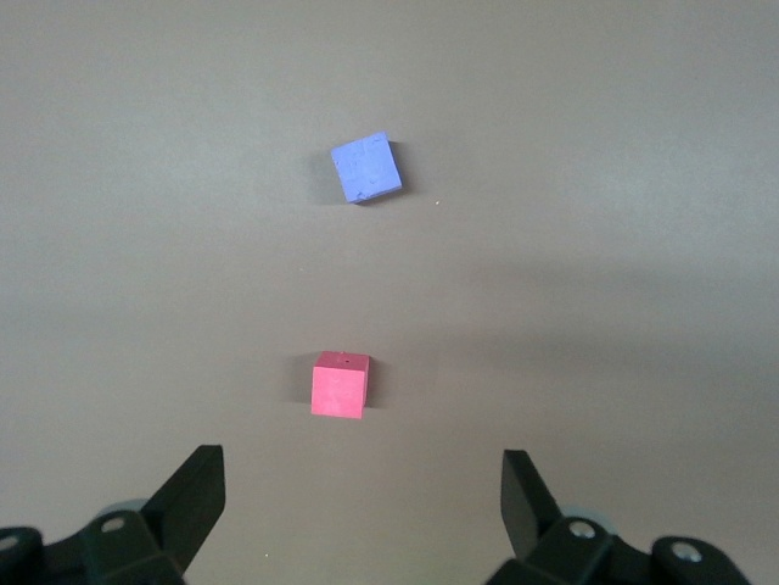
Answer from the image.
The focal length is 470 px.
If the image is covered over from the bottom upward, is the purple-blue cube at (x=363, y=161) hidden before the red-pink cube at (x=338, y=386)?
No
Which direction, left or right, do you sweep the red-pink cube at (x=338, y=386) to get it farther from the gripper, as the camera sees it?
Left
